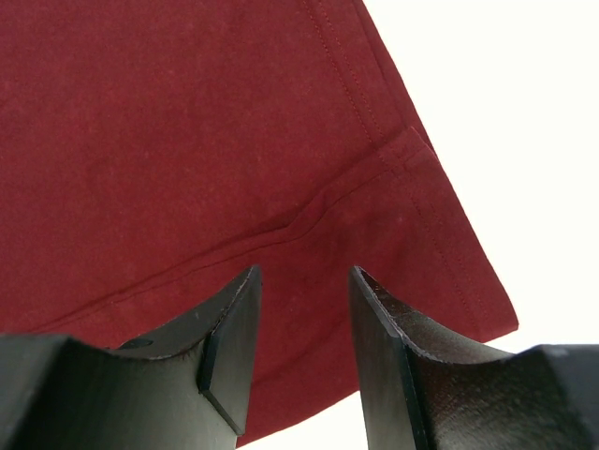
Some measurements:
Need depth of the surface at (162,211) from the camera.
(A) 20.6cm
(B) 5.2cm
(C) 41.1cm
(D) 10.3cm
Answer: (A) 20.6cm
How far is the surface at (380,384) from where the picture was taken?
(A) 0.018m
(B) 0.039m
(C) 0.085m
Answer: (C) 0.085m
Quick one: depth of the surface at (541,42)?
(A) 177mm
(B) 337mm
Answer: (A) 177mm
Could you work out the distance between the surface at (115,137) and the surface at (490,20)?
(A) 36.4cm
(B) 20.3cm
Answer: (B) 20.3cm
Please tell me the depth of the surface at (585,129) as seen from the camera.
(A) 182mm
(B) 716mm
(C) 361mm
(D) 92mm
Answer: (A) 182mm
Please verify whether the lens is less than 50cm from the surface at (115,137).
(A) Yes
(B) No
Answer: (A) Yes
